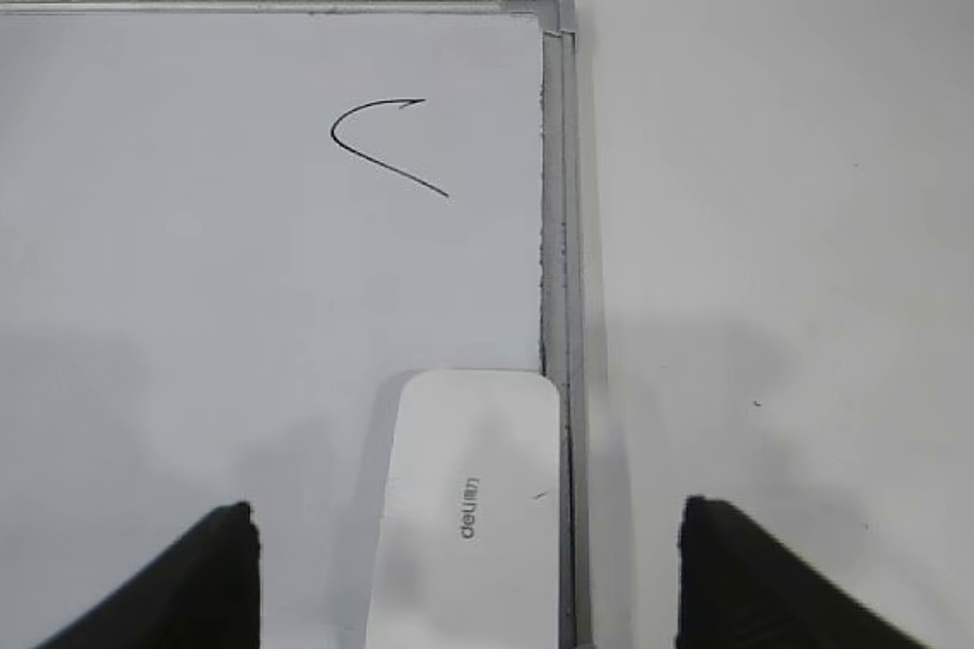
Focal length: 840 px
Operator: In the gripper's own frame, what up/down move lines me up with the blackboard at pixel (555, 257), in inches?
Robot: down 1.6 in
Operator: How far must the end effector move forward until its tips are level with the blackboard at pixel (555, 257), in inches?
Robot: 11.3 in
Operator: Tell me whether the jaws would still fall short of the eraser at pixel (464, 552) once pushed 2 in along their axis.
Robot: yes
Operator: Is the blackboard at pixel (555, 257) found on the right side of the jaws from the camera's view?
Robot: yes
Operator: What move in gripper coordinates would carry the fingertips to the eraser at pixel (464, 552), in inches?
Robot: right 0.1 in, then down 3.7 in, then forward 5.1 in
